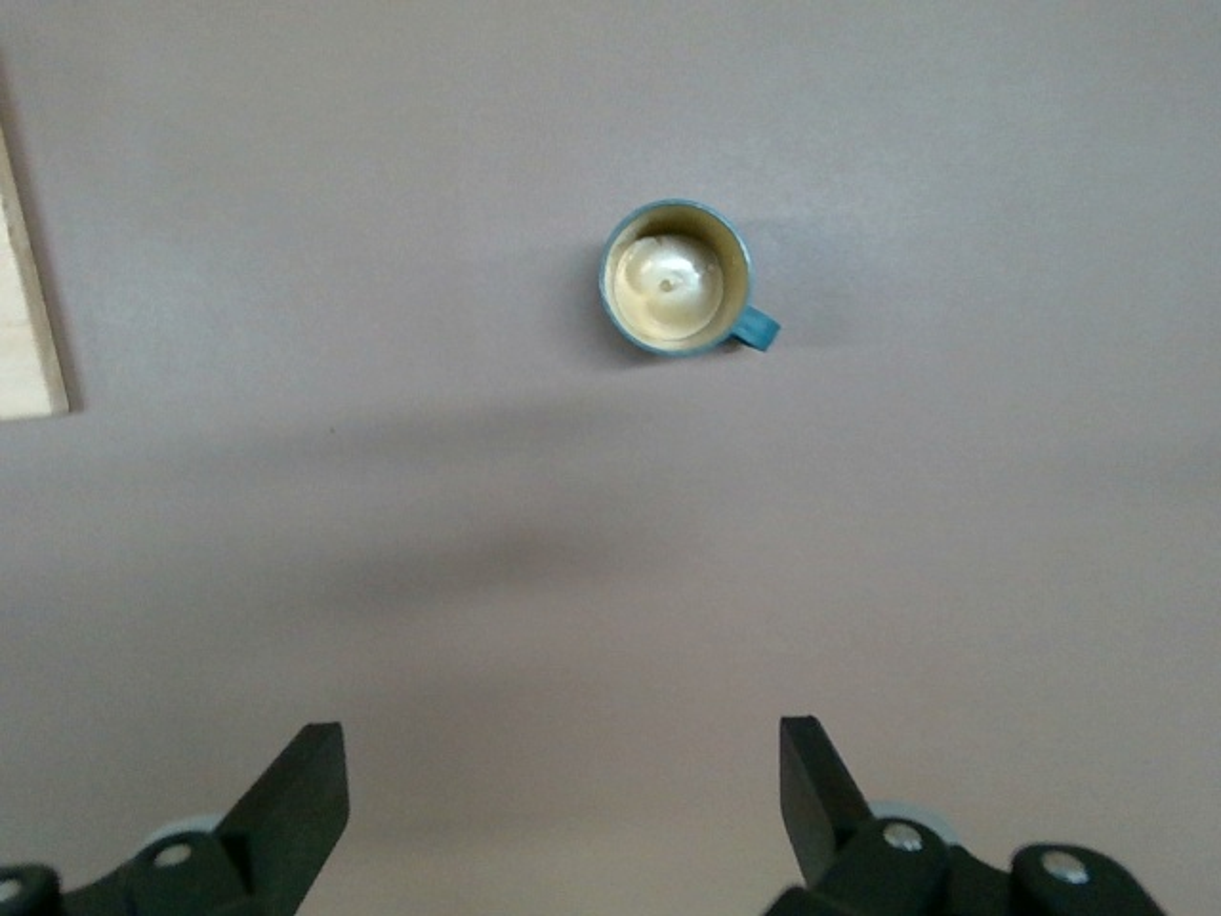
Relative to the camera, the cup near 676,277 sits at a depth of 49.1 centimetres.
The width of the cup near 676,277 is 9.3 centimetres.
